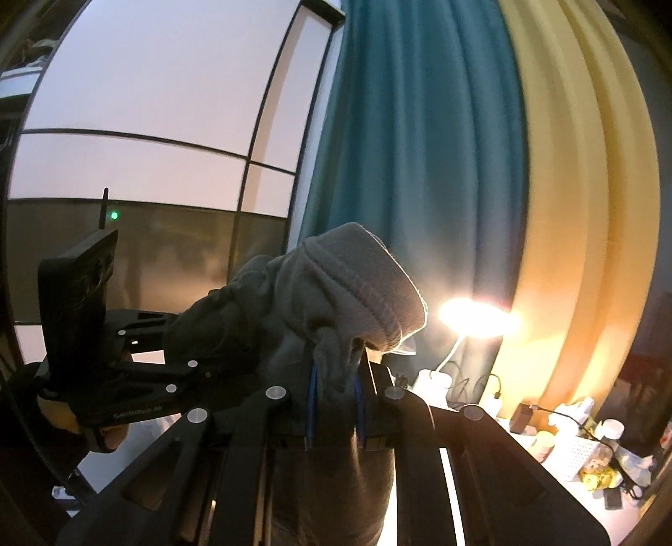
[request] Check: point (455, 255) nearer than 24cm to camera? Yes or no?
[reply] No
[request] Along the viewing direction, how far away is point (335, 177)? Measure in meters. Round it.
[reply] Around 0.76m
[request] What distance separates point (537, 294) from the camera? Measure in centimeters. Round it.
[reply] Around 41cm
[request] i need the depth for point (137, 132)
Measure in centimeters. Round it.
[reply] Around 34cm
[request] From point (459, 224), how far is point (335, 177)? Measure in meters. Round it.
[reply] Around 0.42m
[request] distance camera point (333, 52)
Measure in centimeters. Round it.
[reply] Around 62cm
